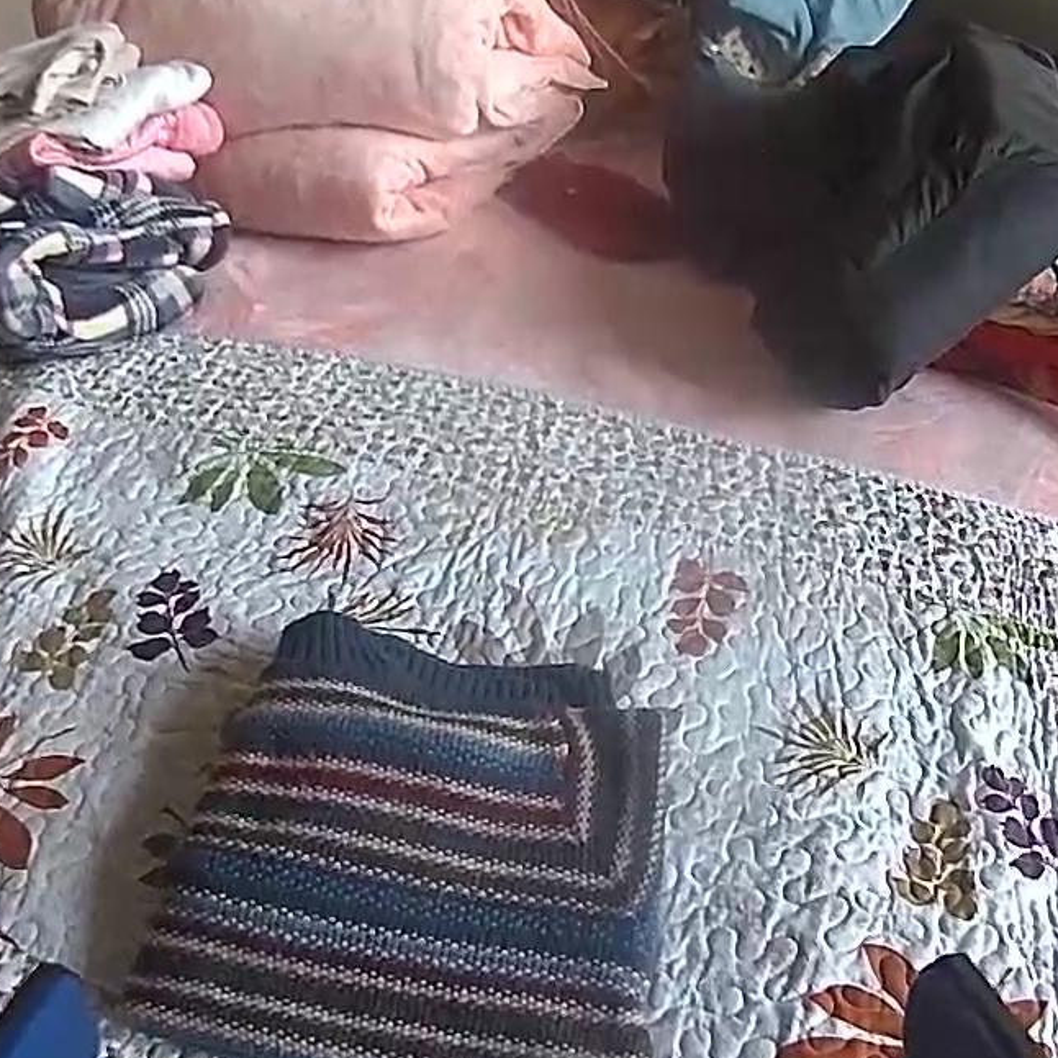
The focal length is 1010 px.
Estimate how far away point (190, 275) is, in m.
0.930
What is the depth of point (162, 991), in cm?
45.1
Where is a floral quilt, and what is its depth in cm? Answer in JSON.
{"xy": [993, 711], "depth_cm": 64.4}
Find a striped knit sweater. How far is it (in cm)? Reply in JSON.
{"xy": [420, 867], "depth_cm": 48.7}
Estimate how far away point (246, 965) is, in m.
0.456
